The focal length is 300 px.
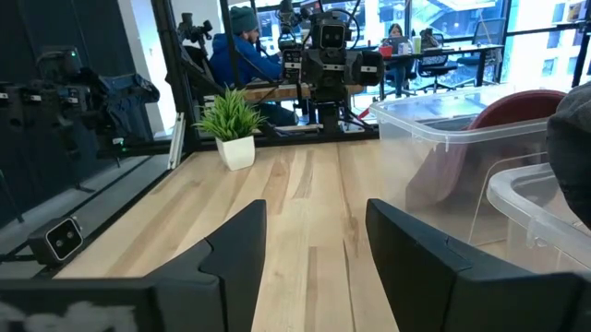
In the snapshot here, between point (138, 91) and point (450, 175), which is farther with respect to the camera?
point (138, 91)

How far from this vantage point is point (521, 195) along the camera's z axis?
188 mm

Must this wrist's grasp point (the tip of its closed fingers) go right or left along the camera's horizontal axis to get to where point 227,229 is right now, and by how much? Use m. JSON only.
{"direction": "left", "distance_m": 0.029}

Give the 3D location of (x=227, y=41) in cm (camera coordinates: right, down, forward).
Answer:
(-43.3, -81.1, 193.4)

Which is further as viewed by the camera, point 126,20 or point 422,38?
point 422,38

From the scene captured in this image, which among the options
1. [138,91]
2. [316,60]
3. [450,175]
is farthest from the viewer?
[138,91]

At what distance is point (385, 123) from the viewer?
0.395 m

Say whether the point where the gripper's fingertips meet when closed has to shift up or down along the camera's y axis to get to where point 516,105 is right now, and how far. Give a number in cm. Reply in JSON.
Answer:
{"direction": "up", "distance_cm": 7.6}

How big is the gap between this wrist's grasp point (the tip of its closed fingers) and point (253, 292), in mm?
37

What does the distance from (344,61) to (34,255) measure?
55.1 cm

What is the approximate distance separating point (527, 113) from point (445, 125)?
0.118m

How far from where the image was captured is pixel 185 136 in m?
0.764

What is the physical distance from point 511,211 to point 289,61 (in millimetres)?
476

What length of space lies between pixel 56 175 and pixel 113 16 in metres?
1.793

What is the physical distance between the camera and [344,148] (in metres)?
0.704

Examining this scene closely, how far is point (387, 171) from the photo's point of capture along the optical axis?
446 mm

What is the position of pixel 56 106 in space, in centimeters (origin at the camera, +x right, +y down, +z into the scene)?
(-49.2, -12.4, 61.5)

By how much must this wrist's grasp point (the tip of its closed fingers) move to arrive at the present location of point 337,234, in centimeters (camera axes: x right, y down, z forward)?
(4.6, 7.2, 28.8)

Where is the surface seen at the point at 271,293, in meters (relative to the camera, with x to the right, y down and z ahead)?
(-0.025, 0.133, 0.313)

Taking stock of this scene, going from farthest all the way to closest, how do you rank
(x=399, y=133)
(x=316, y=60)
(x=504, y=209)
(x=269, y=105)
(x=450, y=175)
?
1. (x=269, y=105)
2. (x=316, y=60)
3. (x=399, y=133)
4. (x=450, y=175)
5. (x=504, y=209)

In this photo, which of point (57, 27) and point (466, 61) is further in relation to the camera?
point (466, 61)

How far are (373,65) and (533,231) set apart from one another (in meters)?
0.464

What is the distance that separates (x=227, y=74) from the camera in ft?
6.603

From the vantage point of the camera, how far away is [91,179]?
9.740ft

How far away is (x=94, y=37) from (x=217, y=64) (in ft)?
6.034

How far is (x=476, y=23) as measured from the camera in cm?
393.3

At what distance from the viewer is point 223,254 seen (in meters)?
0.068
